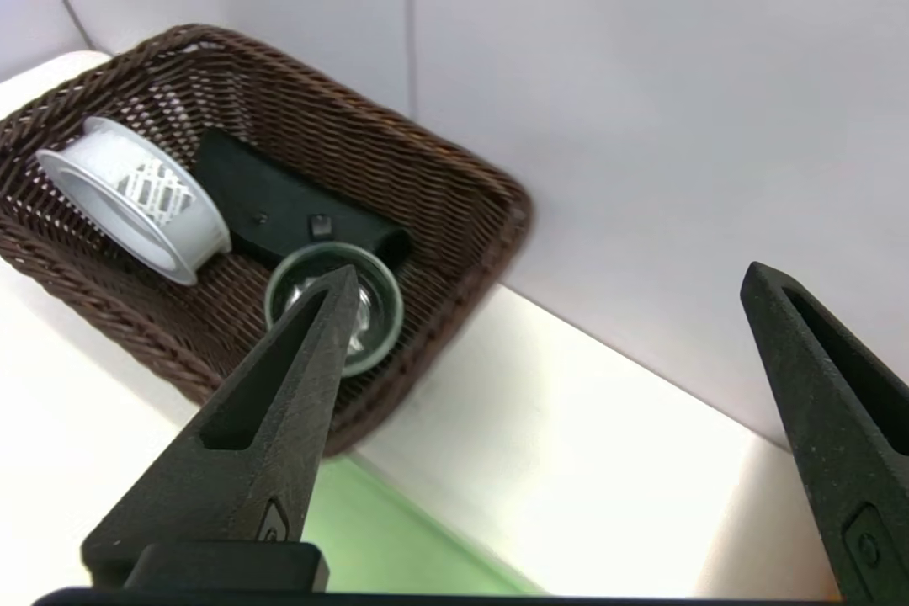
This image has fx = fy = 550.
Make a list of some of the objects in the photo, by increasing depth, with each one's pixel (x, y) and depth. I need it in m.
white ribbon spool: [130, 188]; 0.296 m
green sheet: [371, 539]; 0.306 m
green round container: [378, 326]; 0.345 m
black case: [268, 208]; 0.365 m

